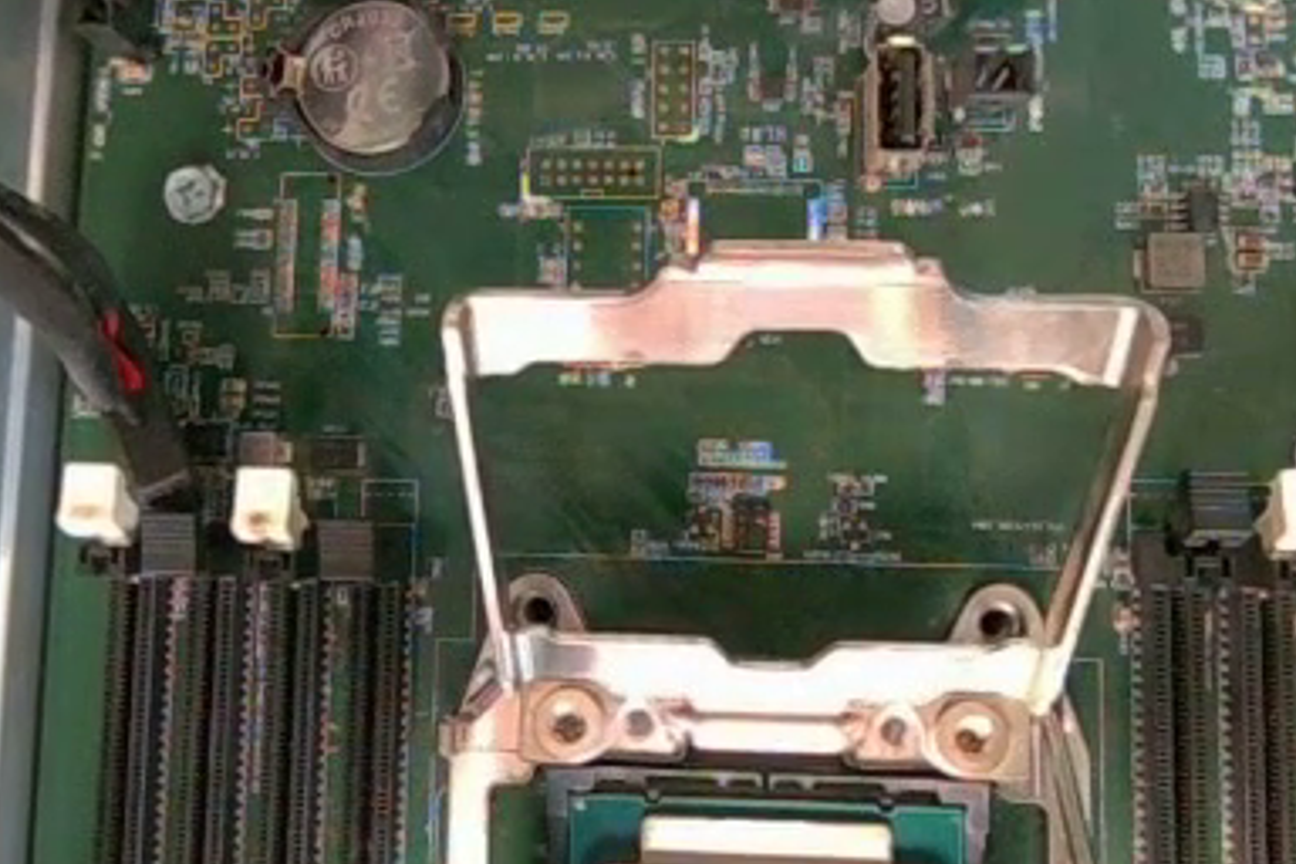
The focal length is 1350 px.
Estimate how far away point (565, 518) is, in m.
0.166
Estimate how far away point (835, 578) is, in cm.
16.3
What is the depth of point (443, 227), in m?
0.172
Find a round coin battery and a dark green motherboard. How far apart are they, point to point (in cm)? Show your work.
Round coin battery: pixel (383, 86), depth ≈ 16.9 cm
Dark green motherboard: pixel (1267, 200), depth ≈ 16.4 cm
Difference across the image ≈ 11.0 cm
Depth difference = 16.9 - 16.4 = 0.5 cm
Distance = sqrt(difference across the image^2 + depth difference^2) = sqrt(11.0^2 + 0.5^2) = 11.0 cm
